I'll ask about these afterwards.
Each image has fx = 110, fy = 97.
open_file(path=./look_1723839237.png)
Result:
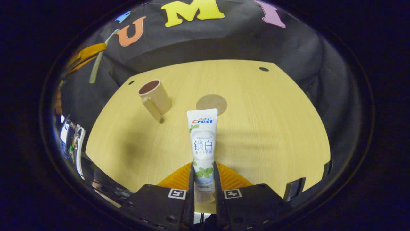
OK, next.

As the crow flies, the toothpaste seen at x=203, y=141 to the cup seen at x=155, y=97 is 20.5 centimeters.
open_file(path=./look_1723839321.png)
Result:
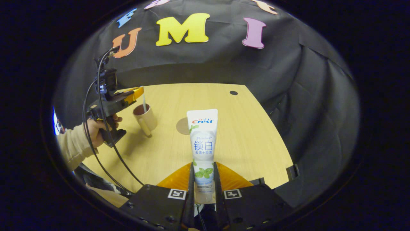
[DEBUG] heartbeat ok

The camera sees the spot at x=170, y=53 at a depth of 53.6 centimeters.
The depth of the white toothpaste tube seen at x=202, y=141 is 12.7 centimeters.
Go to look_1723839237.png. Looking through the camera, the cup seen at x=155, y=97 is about 24.9 centimeters away.
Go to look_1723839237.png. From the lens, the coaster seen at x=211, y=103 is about 30.4 centimeters away.
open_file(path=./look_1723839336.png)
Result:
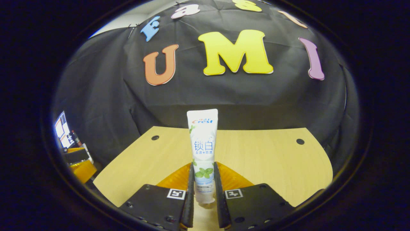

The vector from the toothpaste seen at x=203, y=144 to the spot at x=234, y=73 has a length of 46.9 centimeters.
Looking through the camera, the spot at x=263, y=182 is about 23.2 centimeters away.
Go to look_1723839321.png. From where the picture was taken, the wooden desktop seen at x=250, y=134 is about 38.2 centimeters away.
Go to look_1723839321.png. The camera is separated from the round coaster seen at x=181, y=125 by 40.6 centimeters.
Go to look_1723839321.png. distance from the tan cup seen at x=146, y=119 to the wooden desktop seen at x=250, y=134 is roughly 40.4 centimeters
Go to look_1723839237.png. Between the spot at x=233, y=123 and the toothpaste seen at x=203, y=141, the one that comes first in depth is the toothpaste seen at x=203, y=141.
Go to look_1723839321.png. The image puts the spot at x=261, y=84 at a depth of 69.5 centimeters.
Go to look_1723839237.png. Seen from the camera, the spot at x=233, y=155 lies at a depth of 20.0 centimeters.
